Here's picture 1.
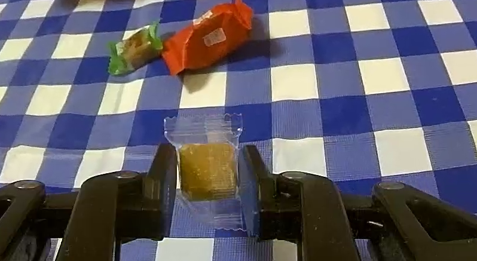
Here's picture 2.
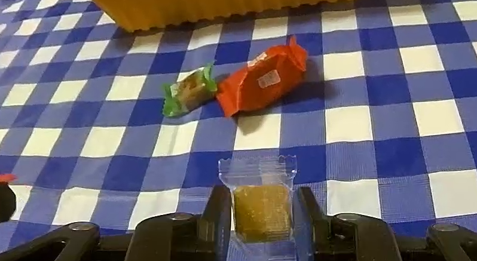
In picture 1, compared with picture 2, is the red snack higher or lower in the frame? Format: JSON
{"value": "higher"}
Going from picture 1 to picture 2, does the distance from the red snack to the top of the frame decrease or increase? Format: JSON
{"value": "increase"}
